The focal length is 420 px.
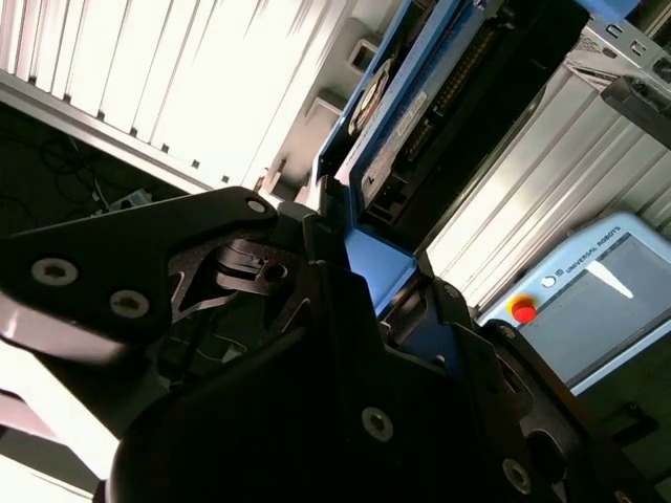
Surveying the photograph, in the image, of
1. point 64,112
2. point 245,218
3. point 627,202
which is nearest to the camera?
point 245,218

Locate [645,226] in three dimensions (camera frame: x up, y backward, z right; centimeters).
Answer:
(2.8, -50.2, 38.1)

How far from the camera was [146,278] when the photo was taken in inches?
2.90

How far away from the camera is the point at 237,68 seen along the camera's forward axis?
1.496 ft

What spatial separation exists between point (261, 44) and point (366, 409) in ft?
1.50

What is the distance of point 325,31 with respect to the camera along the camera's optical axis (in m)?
0.43

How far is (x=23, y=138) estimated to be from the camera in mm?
1350

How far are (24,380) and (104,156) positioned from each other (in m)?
1.53

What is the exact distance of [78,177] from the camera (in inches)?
55.44

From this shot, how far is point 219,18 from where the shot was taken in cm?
43.1

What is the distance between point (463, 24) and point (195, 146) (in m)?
0.44

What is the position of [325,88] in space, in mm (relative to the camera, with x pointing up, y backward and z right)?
(179, -459, -10)

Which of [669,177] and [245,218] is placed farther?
[669,177]

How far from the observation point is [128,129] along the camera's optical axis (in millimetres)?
493

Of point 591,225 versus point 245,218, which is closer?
point 245,218

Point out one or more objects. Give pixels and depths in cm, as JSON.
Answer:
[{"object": "disk", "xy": [414, 116], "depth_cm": 13.0}]

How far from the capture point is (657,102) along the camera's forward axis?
313 millimetres

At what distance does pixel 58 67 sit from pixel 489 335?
21.30 inches
